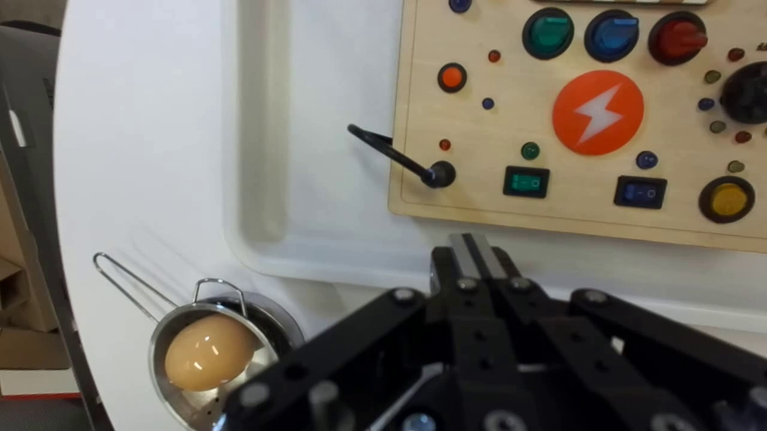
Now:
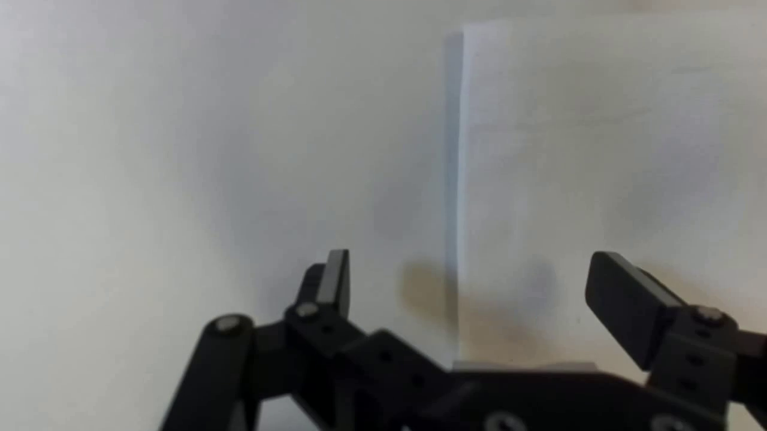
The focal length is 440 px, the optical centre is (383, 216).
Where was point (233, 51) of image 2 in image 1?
out of view
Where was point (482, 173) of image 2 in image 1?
out of view
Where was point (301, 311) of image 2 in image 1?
on the gripper
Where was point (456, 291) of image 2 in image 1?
out of view
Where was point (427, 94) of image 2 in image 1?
out of view
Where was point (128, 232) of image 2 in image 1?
out of view
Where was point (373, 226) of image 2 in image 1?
out of view
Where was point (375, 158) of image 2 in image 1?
out of view
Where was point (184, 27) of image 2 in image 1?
out of view
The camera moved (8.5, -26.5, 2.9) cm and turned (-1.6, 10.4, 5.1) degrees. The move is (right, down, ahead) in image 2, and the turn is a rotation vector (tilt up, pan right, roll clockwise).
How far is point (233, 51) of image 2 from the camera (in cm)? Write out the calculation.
Match in image 1: out of view, so can't triangulate
Estimated depth ≈ 16.1 cm
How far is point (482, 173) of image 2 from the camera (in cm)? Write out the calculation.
Match in image 1: out of view, so can't triangulate
Estimated depth ≈ 17.2 cm
